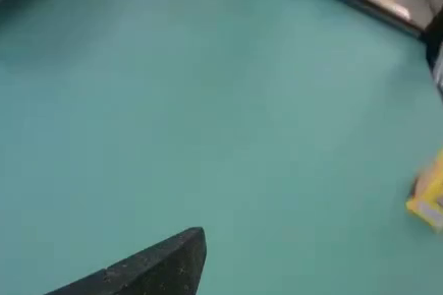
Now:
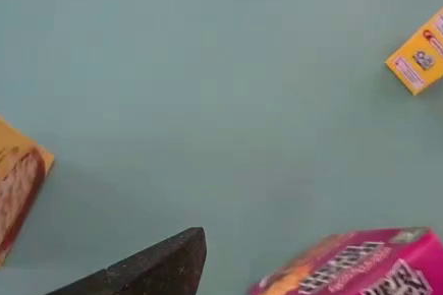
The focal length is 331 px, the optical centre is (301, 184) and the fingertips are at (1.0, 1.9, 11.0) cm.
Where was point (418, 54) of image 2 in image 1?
[439, 198]
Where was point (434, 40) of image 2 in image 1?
out of view
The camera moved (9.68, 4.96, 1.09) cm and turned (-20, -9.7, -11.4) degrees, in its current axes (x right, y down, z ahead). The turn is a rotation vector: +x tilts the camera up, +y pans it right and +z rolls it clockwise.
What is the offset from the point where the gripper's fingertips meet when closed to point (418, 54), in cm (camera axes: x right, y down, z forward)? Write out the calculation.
Same point in image 1: (439, 198)
Lens distortion: small
Without the rotation = (439, 198) rotated by (20, 9.7, 11.4) degrees = (523, 113)
Shift in x = 523 - 418 = 105 px
Pixels from centre = 523 - 301 = 222 px
Depth = (focal length * move right - pixels from centre * move ahead) / shift = (331 * 9.68 - 222 * 1.09) / 105 = (3204.08 - 241.98) / 105 = 2962.1 / 105 = 28.2 cm
Right of the camera = (x - centre x) * depth / focal length = (418 - 301) * 28.2 / 331 = 10.0 cm
Down from the camera = (y - centre y) * depth / focal length = (54 - 184) * 28.2 / 331 = -11.1 cm
From the fingertips = (right, down, depth) - fingertips = (10.0, -11.1, 28.2) - (1.0, 1.9, 11.0) = (9.0, -13.0, 17.2) cm
Would closing now pinch that exact spot? no
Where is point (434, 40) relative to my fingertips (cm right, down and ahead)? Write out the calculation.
Same point in image 1: out of view, so can't triangulate
Depth ~ 26.3 cm
Right of the camera ~ 10.7 cm
Down from the camera ~ -11.6 cm
From the fingertips = (right, down, depth) - fingertips = (10.7, -11.6, 26.3) - (1.0, 1.9, 11.0) = (9.7, -13.5, 15.3) cm
Would closing now pinch that exact spot? no
